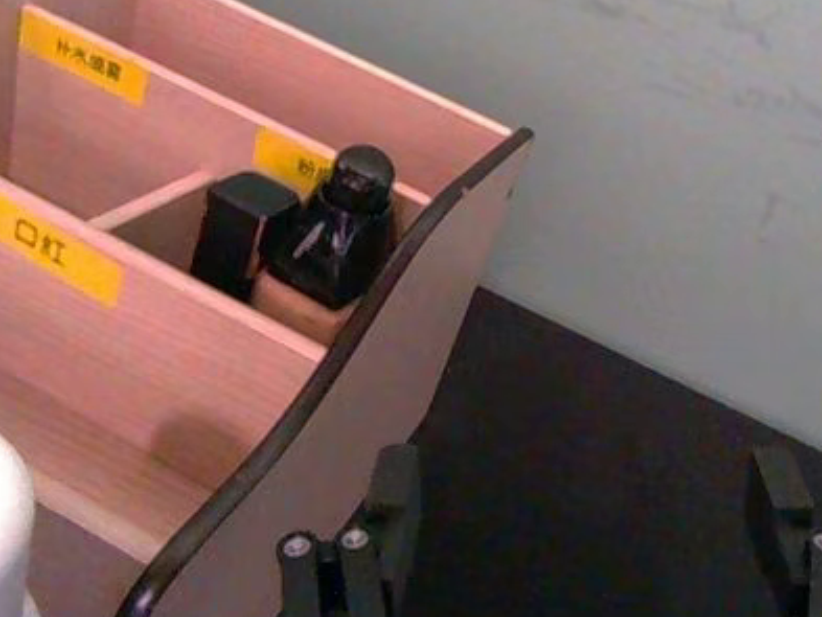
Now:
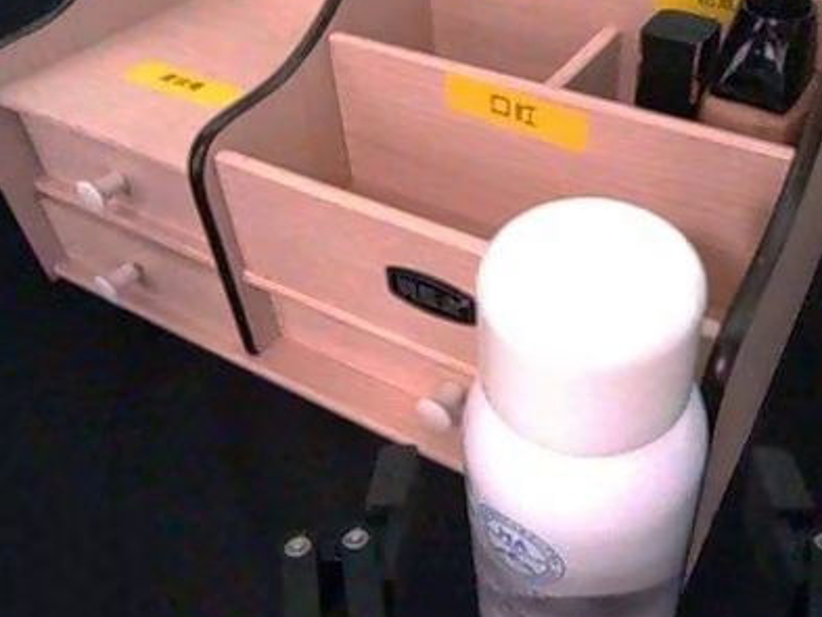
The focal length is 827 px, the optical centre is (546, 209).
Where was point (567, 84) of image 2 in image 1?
[117, 227]
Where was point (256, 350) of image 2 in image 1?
out of view
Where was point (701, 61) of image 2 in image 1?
[267, 235]
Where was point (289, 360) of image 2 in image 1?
out of view
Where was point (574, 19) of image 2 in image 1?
[169, 153]
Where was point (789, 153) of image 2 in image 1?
[320, 355]
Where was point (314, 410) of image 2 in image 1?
out of view
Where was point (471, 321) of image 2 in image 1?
out of view
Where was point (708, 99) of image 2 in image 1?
[264, 276]
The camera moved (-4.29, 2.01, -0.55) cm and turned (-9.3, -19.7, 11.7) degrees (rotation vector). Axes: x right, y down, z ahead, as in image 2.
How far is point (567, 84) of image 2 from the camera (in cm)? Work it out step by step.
In image 1: (117, 227)
Lens distortion: small
Corrected for the turn = (117, 227) rotated by (9.3, 19.7, -11.7) degrees = (430, 148)
Disparity in x = 430 - 567 = -137 px
Pixels from centre = 430 - 546 = -116 px
Depth = (focal length × move right - pixels from centre × move ahead) / disparity = (827 × (-4.29) - (-116) × (-0.55)) / (-137) = (-3547.83 - 63.8) / (-137) = -3611.63 / (-137) = 26.4 cm
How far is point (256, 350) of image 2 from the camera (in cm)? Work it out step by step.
In image 1: out of view, so can't triangulate
Estimated depth ≈ 29.3 cm
